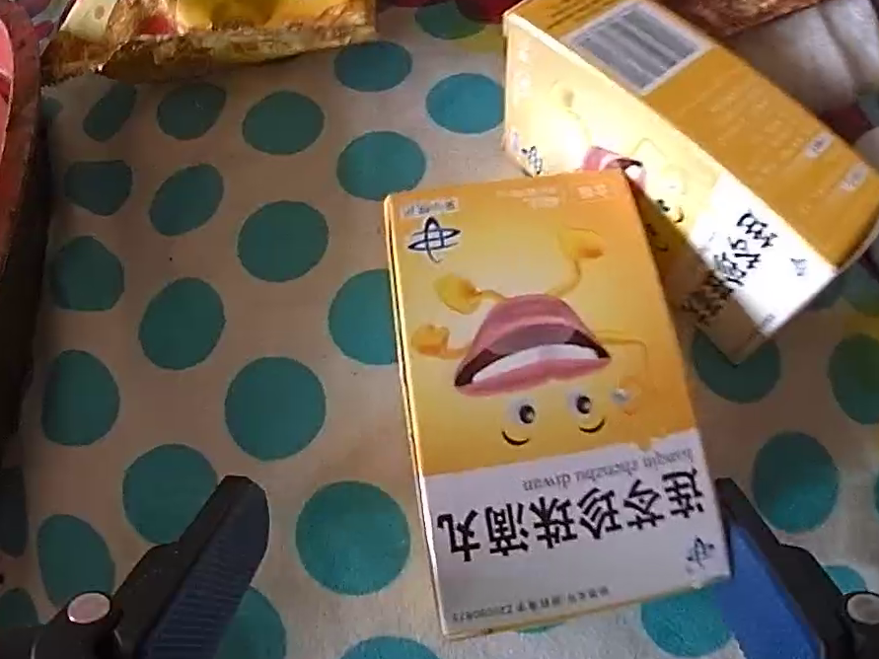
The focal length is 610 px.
the flat yellow carton real width: 2 inches
the flat yellow carton z-depth: 4 inches
